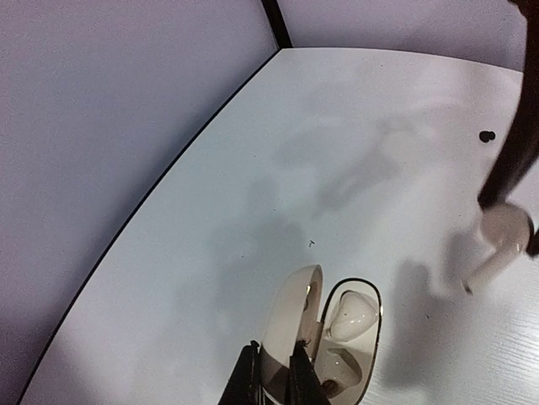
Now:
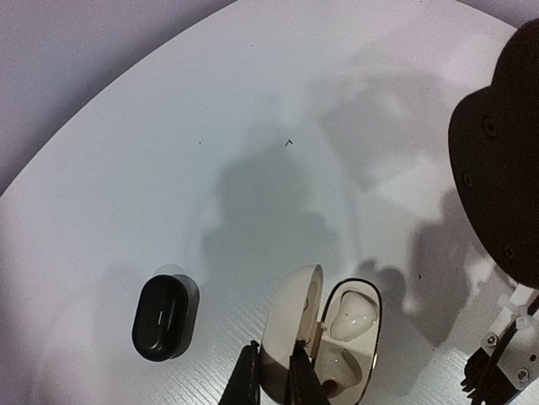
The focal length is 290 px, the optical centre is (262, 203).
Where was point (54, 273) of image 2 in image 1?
[148, 378]
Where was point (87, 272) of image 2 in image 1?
[180, 372]
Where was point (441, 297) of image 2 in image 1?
[446, 325]
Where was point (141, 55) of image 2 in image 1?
[159, 173]
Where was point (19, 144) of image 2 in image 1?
[71, 271]
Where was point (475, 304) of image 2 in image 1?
[473, 322]
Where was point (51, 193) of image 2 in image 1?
[121, 313]
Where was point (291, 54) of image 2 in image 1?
[293, 158]
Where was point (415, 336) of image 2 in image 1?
[434, 356]
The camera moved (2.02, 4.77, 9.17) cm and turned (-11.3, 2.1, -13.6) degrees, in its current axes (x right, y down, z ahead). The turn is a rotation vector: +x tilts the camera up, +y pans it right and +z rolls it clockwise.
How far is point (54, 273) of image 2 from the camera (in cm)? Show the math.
Match in image 1: (148, 378)
Lens distortion: too large to triangulate
Estimated depth ≈ 25.3 cm
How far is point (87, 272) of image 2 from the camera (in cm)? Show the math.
Match in image 1: (180, 372)
Lens distortion: too large to triangulate
Estimated depth ≈ 24.6 cm
